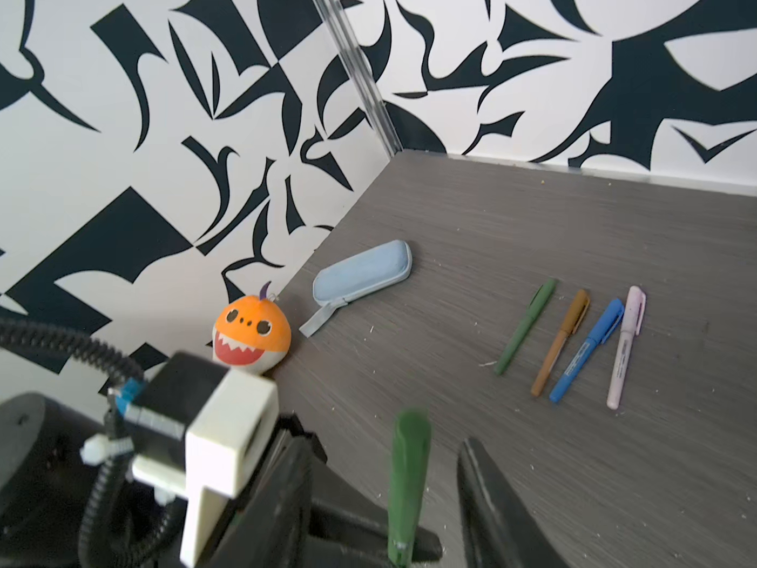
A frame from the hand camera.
Q1. How far do I need to slide sideways to line up with the blue pen seen at [609, 321]?
A1. Looks like 25.0 cm to the right.

Q2. Is the gripper more to the left than the green pen seen at [547, 287] is? Write 1 for yes and 0 for no.
A2. 1

Q3. How far is the blue pen seen at [609, 321] in front of your fingers, counting only the gripper's forward direction?
A3. About 27.8 cm, forward only.

Q4. Does the brown pen seen at [580, 305] lie on the left-hand or right-hand side of the gripper?
A4. From what I can see, right.

